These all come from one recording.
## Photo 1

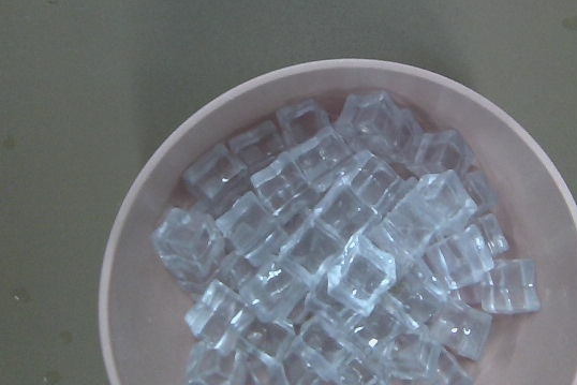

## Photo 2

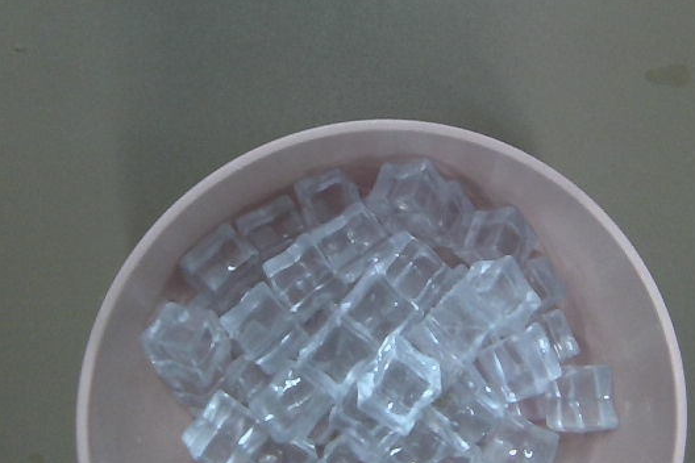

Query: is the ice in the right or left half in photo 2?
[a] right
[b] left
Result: a
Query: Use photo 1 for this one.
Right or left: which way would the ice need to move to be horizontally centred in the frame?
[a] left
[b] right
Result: a
